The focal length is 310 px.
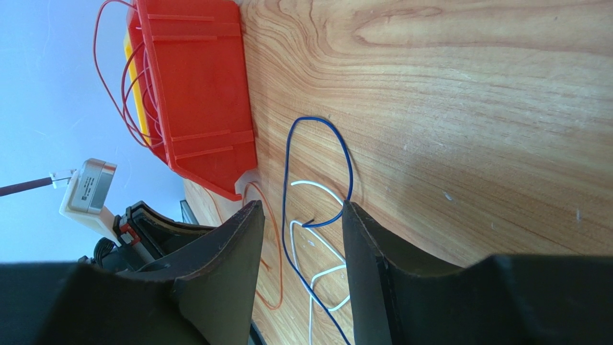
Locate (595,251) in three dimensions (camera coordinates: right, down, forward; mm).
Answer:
(84, 23, 88)

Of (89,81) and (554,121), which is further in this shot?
(89,81)

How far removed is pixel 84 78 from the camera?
59.1cm

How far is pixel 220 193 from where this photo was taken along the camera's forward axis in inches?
10.73

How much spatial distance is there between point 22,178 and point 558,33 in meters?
0.807

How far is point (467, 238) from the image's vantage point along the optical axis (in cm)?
12.1

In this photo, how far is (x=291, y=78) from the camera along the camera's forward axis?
0.212 meters

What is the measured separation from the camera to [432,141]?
0.416 ft

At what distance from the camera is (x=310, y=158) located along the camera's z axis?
0.212 m

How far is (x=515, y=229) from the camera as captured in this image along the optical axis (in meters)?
0.105

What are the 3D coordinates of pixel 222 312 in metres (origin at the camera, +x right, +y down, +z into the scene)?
(-0.020, 0.035, 0.076)

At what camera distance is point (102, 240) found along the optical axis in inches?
11.22

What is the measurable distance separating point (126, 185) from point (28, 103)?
9.24 inches

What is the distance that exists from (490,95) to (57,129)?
73.8 cm

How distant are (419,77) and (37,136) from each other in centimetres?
72.5

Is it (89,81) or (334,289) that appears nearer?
(334,289)

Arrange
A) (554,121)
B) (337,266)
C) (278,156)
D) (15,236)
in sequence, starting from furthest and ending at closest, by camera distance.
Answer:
(15,236) > (278,156) > (337,266) > (554,121)
